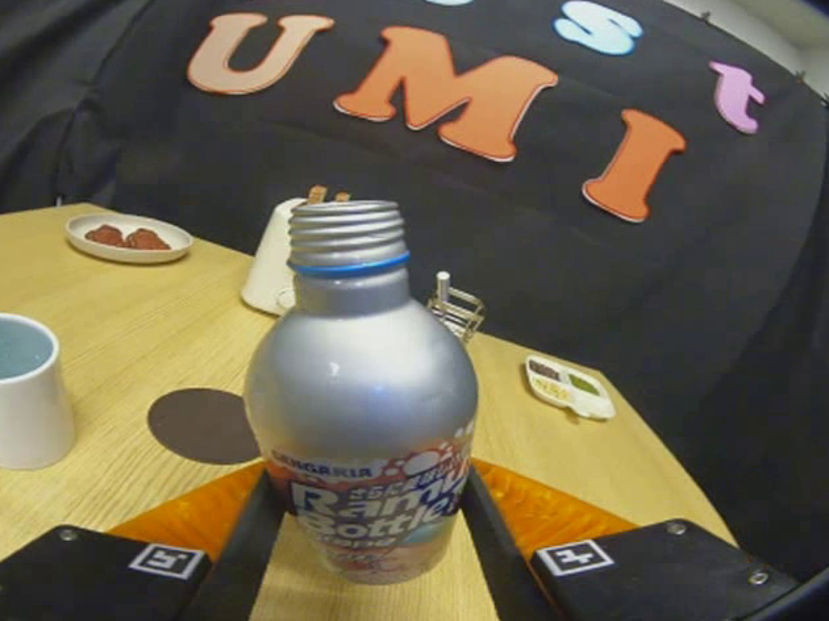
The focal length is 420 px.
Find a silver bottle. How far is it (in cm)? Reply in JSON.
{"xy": [361, 392], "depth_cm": 9.5}
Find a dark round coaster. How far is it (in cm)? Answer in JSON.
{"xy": [200, 425], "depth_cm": 30.3}
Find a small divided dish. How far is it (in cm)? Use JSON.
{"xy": [569, 387], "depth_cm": 67.1}
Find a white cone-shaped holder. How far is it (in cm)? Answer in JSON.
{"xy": [271, 274], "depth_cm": 54.4}
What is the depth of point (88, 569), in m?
0.057
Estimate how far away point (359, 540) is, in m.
0.113
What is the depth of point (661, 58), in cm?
59.1
